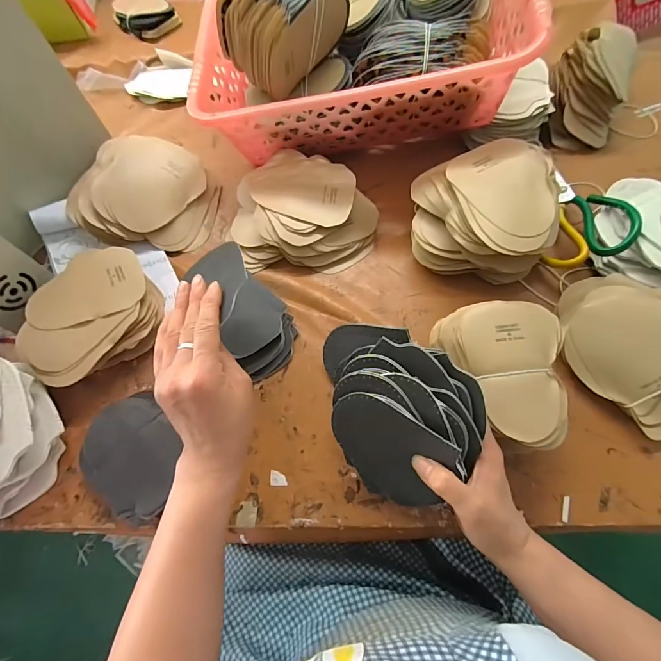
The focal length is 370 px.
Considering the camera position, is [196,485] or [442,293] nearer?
[196,485]

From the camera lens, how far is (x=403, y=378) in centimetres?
31.5

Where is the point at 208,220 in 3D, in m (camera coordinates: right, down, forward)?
(-0.173, -0.157, 0.531)

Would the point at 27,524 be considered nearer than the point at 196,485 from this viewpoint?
No

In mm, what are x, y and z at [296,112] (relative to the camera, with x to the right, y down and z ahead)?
(-42, -265, 455)

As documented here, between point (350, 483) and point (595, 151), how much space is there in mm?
572

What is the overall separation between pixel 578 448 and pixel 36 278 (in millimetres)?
650

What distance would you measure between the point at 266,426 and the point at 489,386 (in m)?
0.239

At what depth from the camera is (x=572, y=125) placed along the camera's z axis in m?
0.517

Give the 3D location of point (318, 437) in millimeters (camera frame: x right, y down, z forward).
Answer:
(-13, 118, 412)

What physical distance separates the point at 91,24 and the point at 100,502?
0.873 meters

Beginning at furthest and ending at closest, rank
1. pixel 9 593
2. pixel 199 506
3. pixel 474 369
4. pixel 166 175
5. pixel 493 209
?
pixel 9 593 → pixel 166 175 → pixel 493 209 → pixel 474 369 → pixel 199 506

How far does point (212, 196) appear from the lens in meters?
0.535

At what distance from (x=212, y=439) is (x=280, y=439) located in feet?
0.402

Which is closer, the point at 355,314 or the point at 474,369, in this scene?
the point at 474,369

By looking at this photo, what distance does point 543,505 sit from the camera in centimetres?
37.2

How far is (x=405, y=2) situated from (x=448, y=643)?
702 millimetres

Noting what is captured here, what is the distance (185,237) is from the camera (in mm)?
518

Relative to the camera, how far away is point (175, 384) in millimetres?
288

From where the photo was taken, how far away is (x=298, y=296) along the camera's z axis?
0.472 m

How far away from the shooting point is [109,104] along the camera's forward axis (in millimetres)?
619

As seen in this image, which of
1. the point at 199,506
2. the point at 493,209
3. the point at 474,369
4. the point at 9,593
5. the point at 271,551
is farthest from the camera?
the point at 9,593

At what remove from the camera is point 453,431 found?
1.038ft
